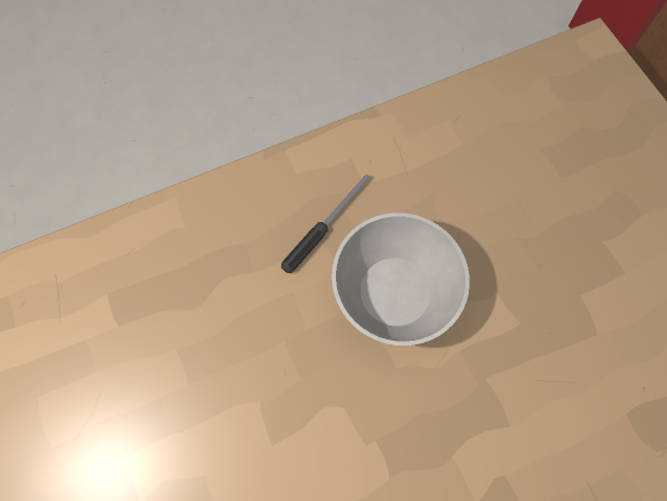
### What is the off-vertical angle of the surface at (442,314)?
26°

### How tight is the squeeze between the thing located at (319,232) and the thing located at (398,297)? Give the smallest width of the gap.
4.1cm

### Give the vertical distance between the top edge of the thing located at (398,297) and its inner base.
5.1cm

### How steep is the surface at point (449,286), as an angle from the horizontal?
63°

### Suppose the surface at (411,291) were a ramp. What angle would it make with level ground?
0°

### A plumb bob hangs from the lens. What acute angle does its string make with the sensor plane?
71°

